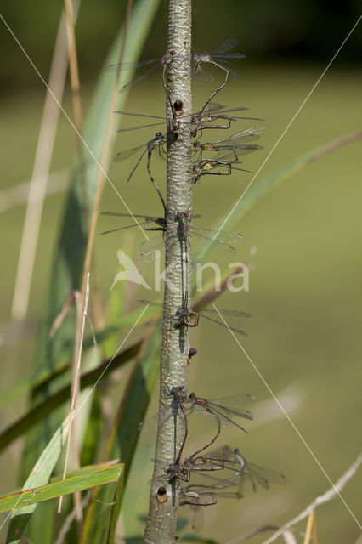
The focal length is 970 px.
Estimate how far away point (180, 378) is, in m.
0.429
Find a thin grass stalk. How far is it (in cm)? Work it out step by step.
Location: (75, 399)
Edge pixels: (76, 518), (88, 274)
Apparent size = √((88 − 76)² + (518 − 274)²) = 244 px
Real size ≈ 11.5 cm
Distance = focal length × real size / apparent size = 970 × 11.5 / 244 = 45.7 cm
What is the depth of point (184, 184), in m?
0.415
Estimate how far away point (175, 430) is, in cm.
43.3
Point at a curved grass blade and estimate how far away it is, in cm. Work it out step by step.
Location: (36, 480)
Edge pixels: (8, 543), (69, 416)
Apparent size = √((69 − 8)² + (543 − 416)²) = 141 px
Real size ≈ 6.6 cm
Distance = focal length × real size / apparent size = 970 × 6.6 / 141 = 45.4 cm
